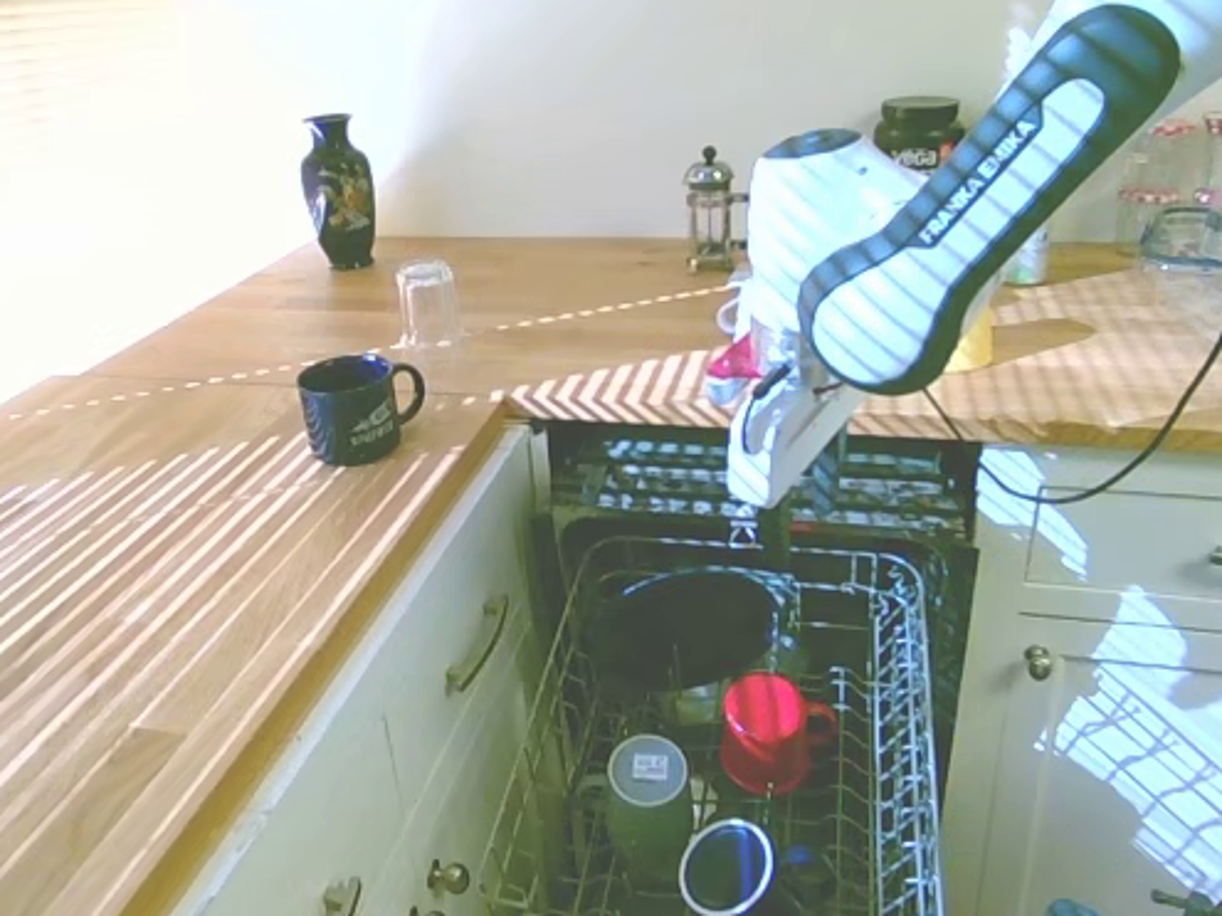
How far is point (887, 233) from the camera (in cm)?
56.0
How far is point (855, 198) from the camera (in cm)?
66.1
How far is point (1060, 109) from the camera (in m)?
0.491
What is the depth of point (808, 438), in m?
0.760
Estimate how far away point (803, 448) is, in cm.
75.7
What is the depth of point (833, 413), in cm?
78.9
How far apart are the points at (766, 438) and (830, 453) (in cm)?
16.4
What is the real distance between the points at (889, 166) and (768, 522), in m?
0.297
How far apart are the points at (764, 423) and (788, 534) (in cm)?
13.4
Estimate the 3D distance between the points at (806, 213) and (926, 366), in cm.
14.4
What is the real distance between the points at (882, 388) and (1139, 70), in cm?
21.6
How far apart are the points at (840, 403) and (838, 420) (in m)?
0.015
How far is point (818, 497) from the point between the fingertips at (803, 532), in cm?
4.2
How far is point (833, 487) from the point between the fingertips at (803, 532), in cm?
4.8
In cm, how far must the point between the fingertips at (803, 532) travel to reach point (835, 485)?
5.0
